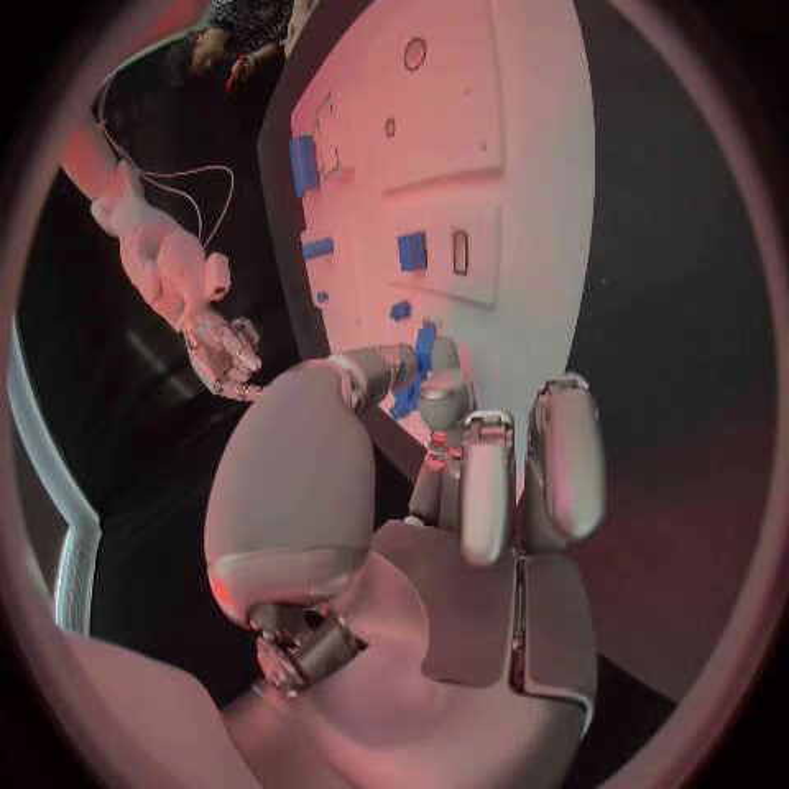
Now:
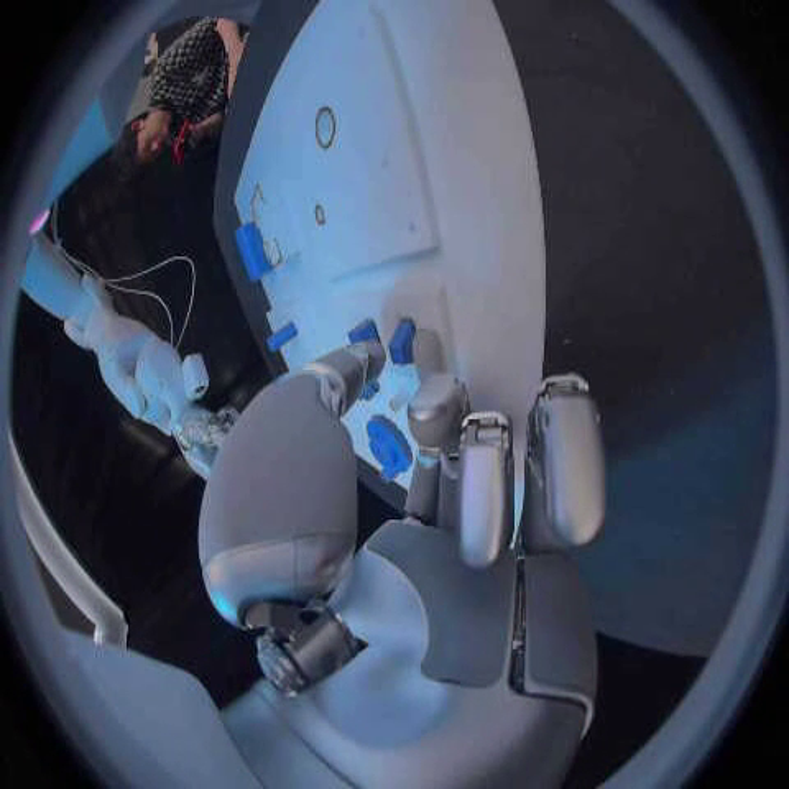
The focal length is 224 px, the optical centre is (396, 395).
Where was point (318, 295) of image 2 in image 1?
[366, 209]
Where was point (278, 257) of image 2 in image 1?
[334, 165]
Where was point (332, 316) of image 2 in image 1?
[377, 231]
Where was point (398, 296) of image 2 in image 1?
[455, 212]
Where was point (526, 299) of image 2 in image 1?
[576, 235]
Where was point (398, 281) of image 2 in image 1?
[457, 199]
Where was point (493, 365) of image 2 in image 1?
[536, 294]
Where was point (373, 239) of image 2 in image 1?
[442, 154]
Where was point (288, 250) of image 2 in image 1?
[344, 163]
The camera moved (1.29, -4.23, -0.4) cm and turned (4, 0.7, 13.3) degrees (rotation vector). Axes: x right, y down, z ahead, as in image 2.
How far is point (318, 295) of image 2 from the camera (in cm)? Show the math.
Match in image 1: (366, 209)
Lens distortion: too large to triangulate
Depth by eye ≈ 19.8 cm
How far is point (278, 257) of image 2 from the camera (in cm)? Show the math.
Match in image 1: (334, 165)
Lens distortion: too large to triangulate
Depth by eye ≈ 18.1 cm
